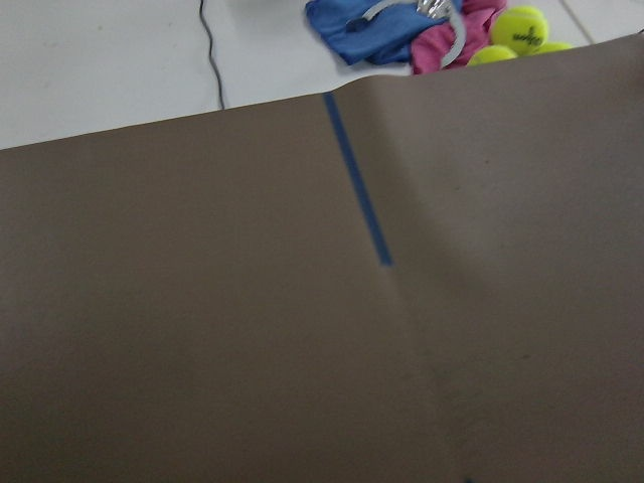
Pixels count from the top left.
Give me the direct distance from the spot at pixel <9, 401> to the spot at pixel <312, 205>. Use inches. 10.7
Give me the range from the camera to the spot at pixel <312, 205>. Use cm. 40.7
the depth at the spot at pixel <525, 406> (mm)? 335
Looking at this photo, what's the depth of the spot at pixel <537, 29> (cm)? 56.1
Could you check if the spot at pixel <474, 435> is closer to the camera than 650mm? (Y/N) Y
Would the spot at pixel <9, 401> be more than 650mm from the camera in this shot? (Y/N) N
